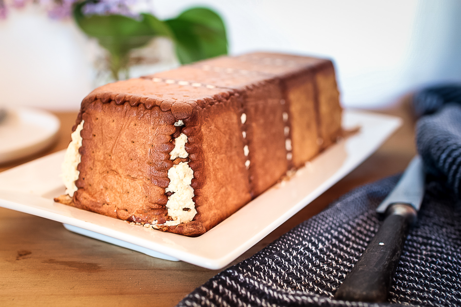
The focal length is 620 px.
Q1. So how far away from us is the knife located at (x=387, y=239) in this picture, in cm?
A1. 34.1 centimetres.

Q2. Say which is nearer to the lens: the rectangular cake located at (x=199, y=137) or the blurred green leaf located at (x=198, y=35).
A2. The rectangular cake.

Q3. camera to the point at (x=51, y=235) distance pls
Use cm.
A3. 37.0 centimetres.

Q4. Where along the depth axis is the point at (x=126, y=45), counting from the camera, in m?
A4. 0.572 metres.

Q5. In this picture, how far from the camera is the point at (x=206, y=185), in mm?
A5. 343 millimetres.

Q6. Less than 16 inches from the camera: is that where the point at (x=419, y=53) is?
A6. No.

